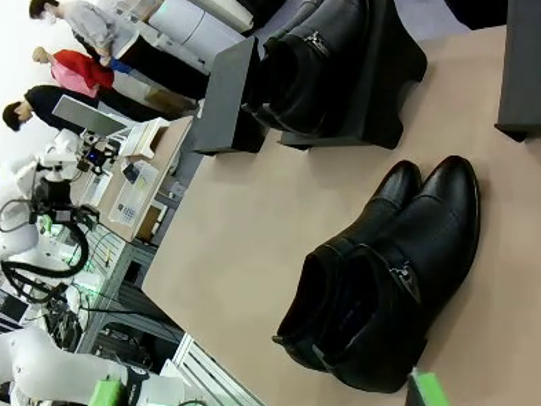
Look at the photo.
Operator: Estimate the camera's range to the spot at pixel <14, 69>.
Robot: ~130.3 in.
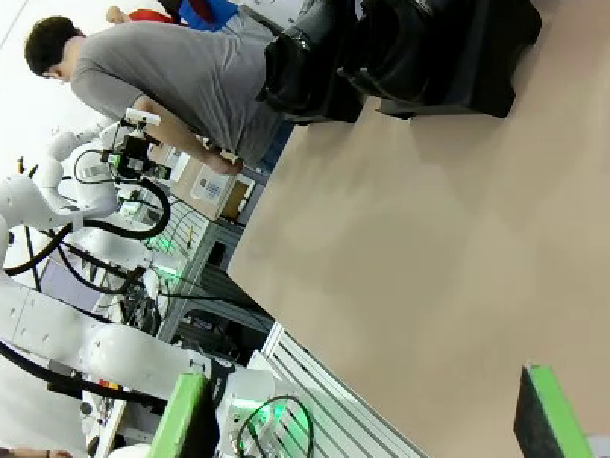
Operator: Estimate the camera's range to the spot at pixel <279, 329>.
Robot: ~47.4 in.
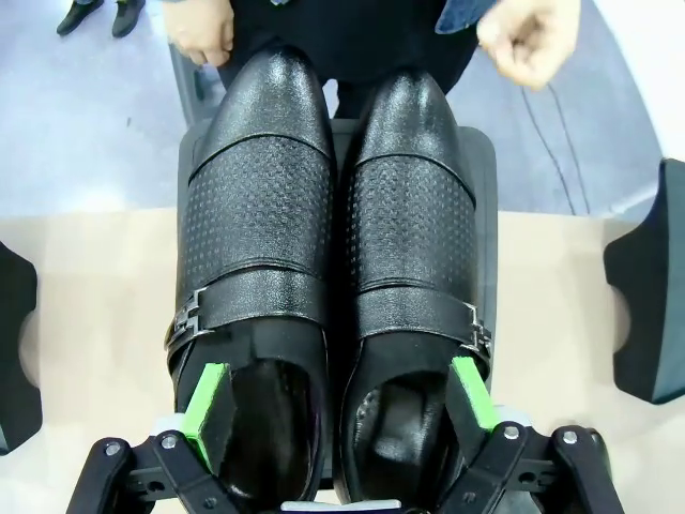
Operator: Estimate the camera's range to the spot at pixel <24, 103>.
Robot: ~49.7 in.
